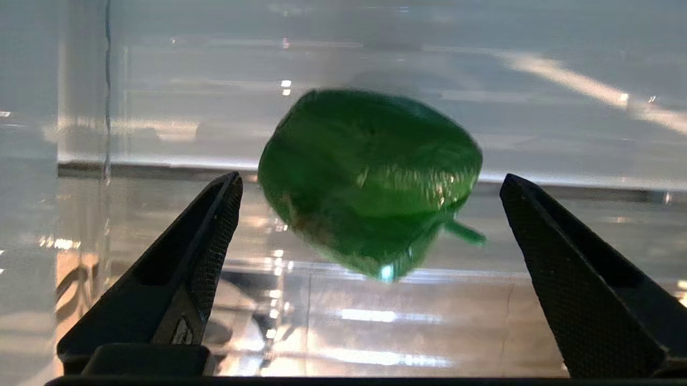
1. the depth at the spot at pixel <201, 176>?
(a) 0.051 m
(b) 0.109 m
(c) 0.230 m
c
